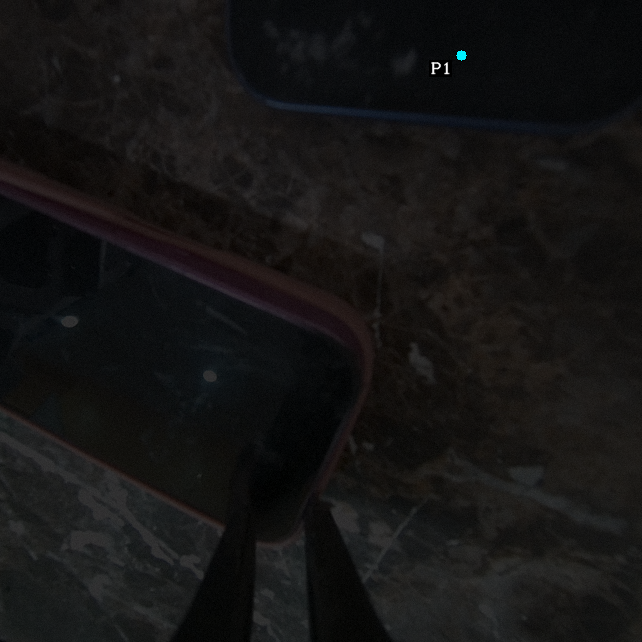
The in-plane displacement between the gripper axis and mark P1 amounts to 3.0 centimeters right and 9.7 centimeters up.
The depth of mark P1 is 5.7 centimeters.
